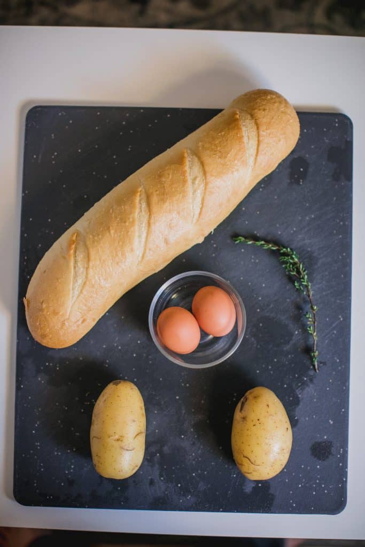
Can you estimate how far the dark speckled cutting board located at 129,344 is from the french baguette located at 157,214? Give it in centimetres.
~15.7 cm
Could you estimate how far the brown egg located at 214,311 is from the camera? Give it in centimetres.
~59.5 cm
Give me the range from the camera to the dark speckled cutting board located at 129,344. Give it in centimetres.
~65.3 cm
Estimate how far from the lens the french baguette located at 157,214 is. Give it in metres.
~0.584 m
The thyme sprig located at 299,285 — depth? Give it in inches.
~25.7 in
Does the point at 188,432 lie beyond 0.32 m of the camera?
yes
